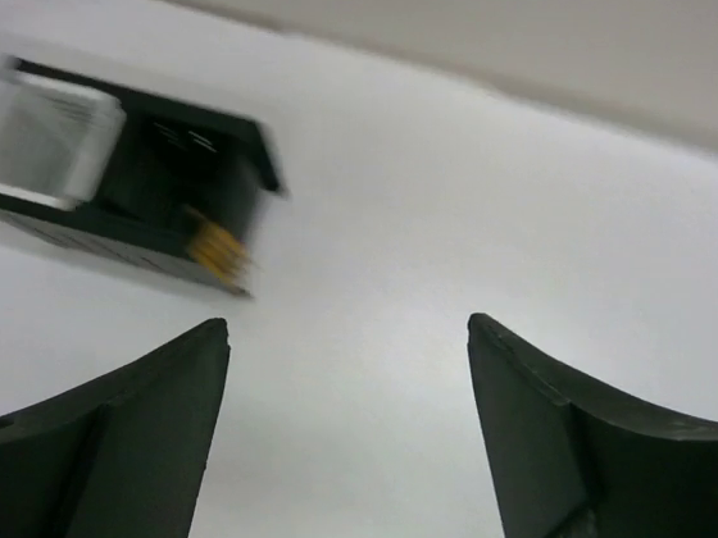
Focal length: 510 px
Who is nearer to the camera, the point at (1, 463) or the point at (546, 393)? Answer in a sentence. Between the point at (1, 463) and the point at (546, 393), the one closer to the camera is the point at (1, 463).
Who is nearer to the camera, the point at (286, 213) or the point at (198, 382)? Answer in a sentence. Between the point at (286, 213) and the point at (198, 382), the one closer to the camera is the point at (198, 382).
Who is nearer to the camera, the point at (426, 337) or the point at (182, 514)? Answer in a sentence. Between the point at (426, 337) and the point at (182, 514), the one closer to the camera is the point at (182, 514).
